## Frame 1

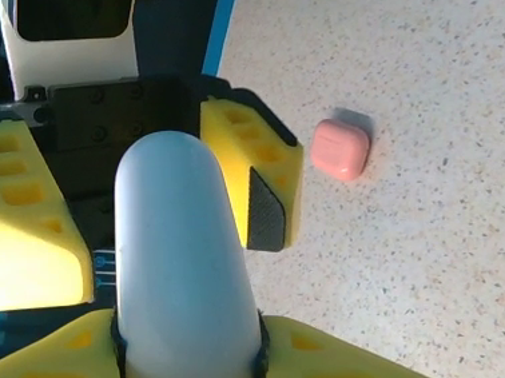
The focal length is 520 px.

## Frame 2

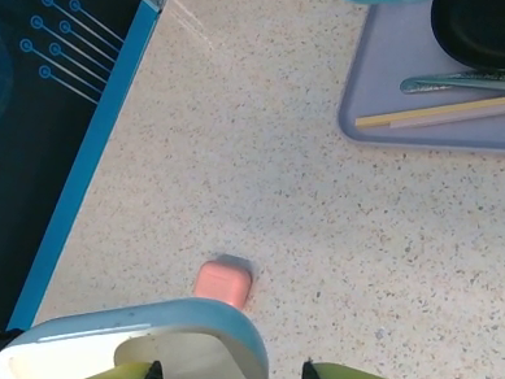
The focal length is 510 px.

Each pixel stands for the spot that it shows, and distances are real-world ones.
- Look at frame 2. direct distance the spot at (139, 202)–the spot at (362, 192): 0.291m
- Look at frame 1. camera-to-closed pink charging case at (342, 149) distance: 0.426m
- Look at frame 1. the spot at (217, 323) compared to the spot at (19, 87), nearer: the spot at (217, 323)
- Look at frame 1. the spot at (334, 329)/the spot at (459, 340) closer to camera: the spot at (459, 340)
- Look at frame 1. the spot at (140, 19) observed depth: 0.696m
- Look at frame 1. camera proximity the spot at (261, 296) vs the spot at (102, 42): the spot at (102, 42)
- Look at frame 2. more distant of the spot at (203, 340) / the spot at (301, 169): the spot at (301, 169)
